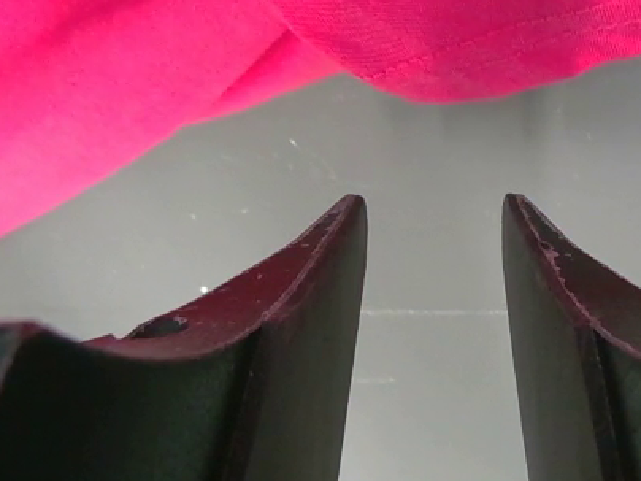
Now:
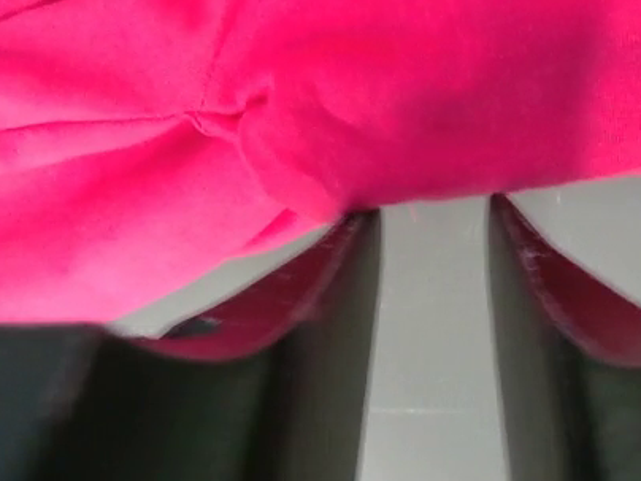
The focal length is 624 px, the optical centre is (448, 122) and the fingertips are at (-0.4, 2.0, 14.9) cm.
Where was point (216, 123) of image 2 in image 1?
out of view
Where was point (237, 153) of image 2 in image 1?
out of view
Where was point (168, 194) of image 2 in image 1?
[142, 25]
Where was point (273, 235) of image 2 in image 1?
[256, 82]
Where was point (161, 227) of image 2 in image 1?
[130, 68]
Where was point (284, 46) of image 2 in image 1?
out of view
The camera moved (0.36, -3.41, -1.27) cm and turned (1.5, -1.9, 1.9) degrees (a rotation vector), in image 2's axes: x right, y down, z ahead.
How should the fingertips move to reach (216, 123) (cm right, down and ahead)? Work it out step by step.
Match in image 1: out of view, so can't triangulate
Depth by eye ~ 14.3 cm
Right of the camera = (x - centre x) * depth / focal length = (216 - 448) * 14.3 / 624 = -5.3 cm
Down from the camera = (y - centre y) * depth / focal length = (123 - 122) * 14.3 / 624 = 0.0 cm
From the fingertips = (right, down, depth) - fingertips = (-5.3, 0.0, 14.3) - (-0.4, 2.0, 14.9) = (-4.9, -2.0, -0.6) cm
Between the fingers? no
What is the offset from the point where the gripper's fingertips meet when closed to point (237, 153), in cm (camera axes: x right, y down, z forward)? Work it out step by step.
Match in image 1: out of view, so can't triangulate
Depth by eye ~ 14.9 cm
Right of the camera = (x - centre x) * depth / focal length = (237 - 448) * 14.9 / 624 = -5.0 cm
Down from the camera = (y - centre y) * depth / focal length = (153 - 122) * 14.9 / 624 = 0.7 cm
From the fingertips = (right, down, depth) - fingertips = (-5.0, 0.7, 14.9) - (-0.4, 2.0, 14.9) = (-4.6, -1.3, 0.0) cm
Between the fingers? maybe
